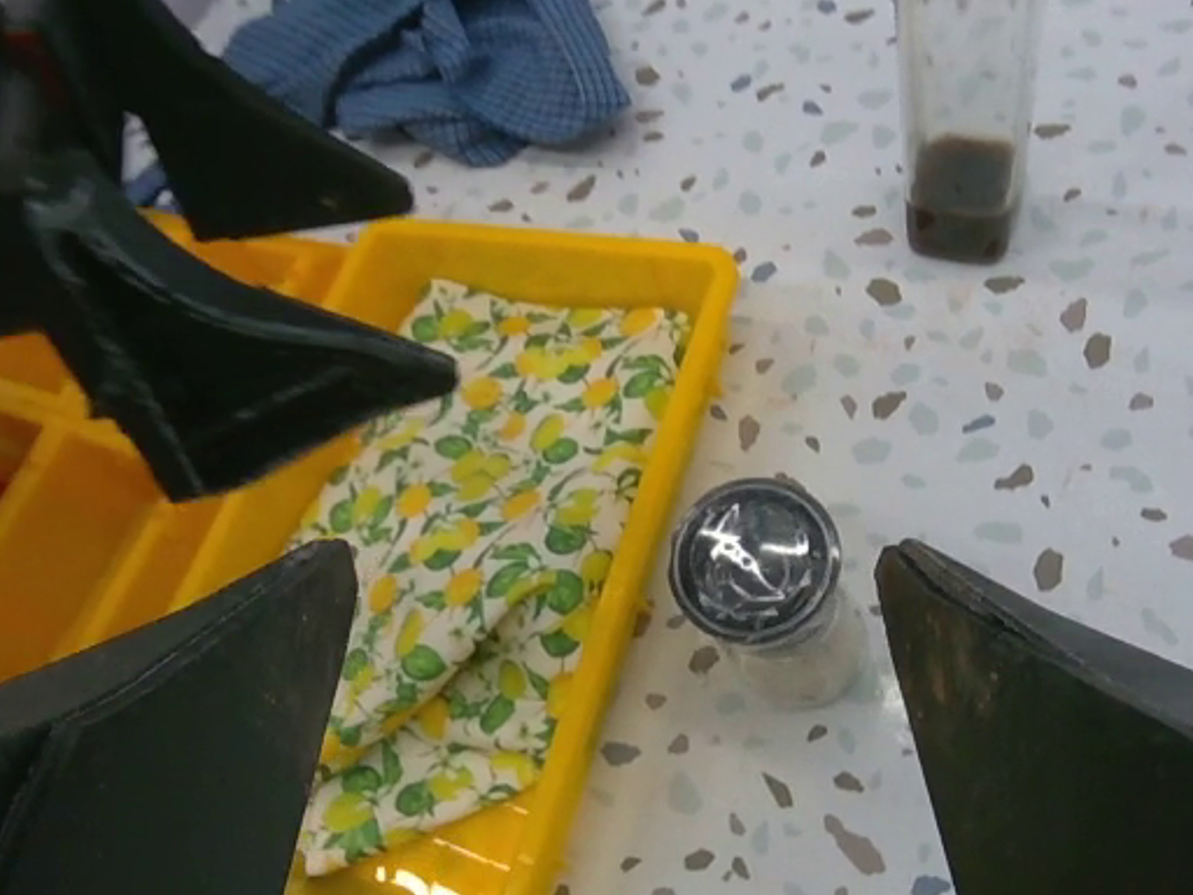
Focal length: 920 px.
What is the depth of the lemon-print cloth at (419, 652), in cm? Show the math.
Physical size ≈ 32.3 cm
Edges: (348, 860), (539, 305)
Size in the image = √((539 - 348)² + (860 - 305)²) = 587 px
Distance from the camera = focal length × physical size / size in the image = 920 × 32.3 / 587 = 50.6 cm
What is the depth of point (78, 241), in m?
0.18
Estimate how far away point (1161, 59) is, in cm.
52.1
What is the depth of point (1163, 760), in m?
0.07
